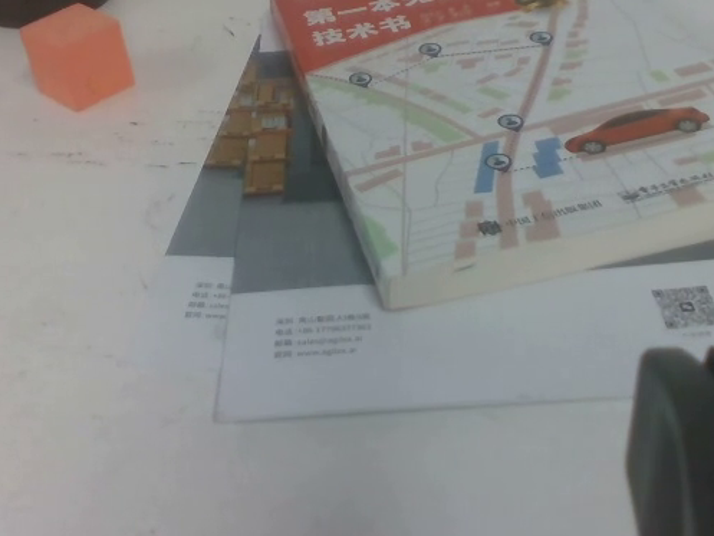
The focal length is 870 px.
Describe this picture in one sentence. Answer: A book with a street map and a car on its cover rests on printed leaflets on a white surface, with a small block in the upper left corner.
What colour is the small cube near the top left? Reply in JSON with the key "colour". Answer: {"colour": "orange"}
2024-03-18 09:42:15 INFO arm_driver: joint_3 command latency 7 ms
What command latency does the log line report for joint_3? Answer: 7 ms
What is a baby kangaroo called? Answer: A joey
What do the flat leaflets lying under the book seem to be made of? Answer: They seem to be made of paper or thin card.
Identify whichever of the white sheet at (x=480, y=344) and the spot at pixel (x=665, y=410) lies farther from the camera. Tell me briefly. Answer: The white sheet at (x=480, y=344) is more distant.
